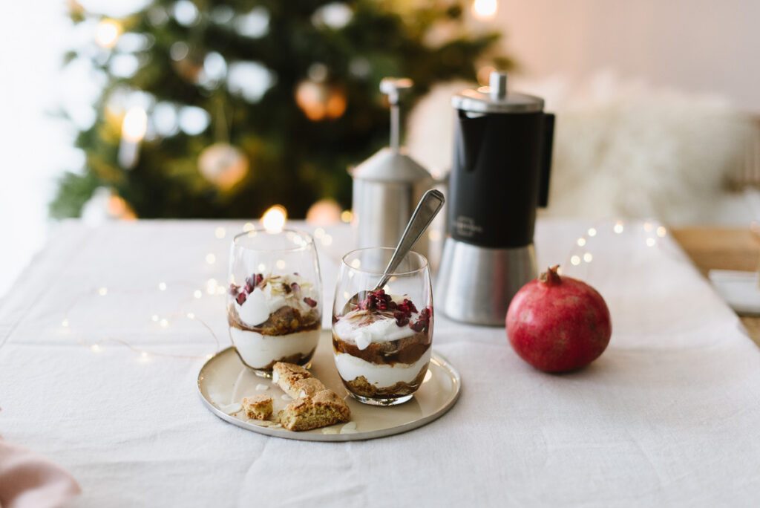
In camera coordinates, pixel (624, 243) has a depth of 1.307 meters.
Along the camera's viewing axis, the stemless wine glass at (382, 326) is 0.862 meters out.
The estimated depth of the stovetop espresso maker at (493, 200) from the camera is 1.050 meters.
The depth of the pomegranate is 0.945 meters.
